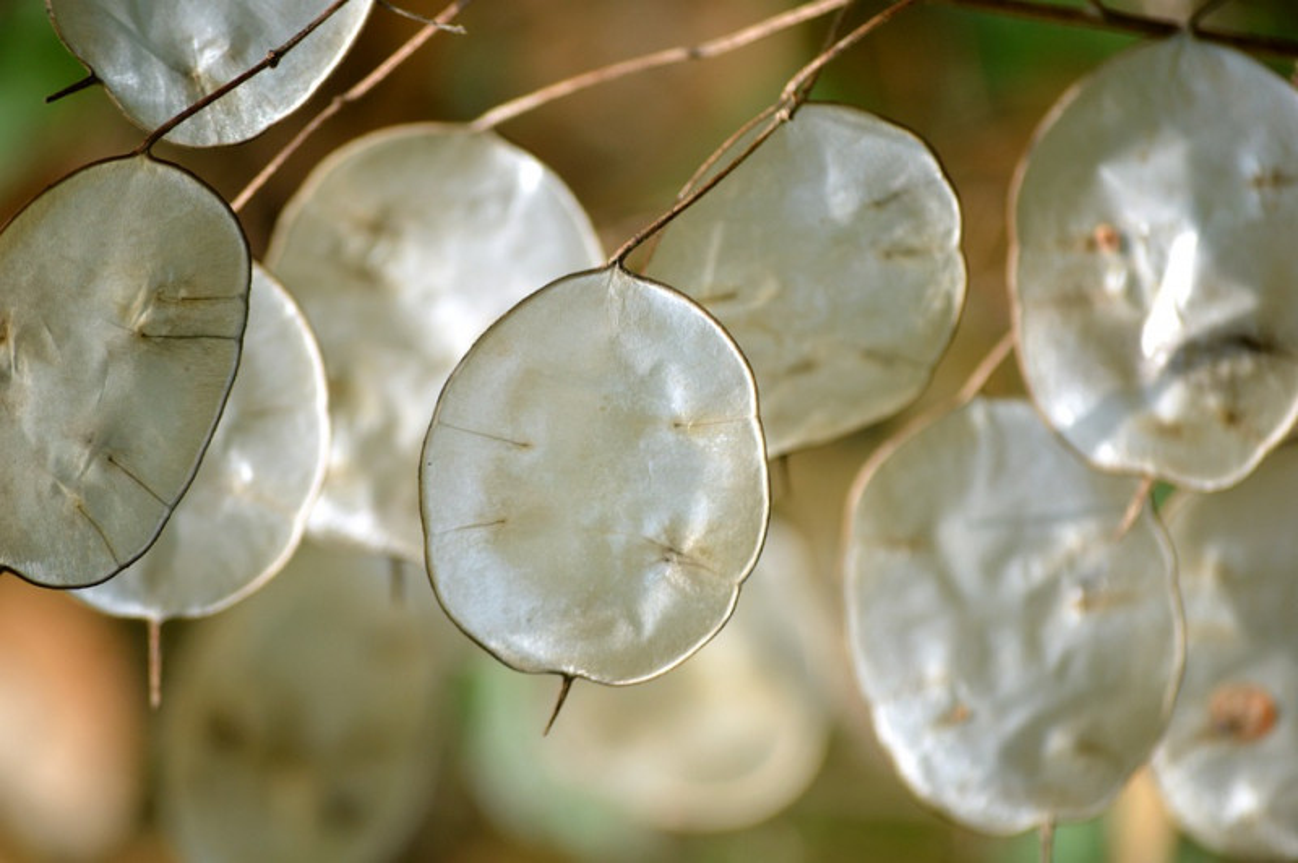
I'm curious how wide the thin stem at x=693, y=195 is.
0.001 m
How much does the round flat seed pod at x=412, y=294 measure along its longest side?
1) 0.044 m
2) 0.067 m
1
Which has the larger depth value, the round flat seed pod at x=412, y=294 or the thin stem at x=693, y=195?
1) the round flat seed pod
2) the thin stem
1
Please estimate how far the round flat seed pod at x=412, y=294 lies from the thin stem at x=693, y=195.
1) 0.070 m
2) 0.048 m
2
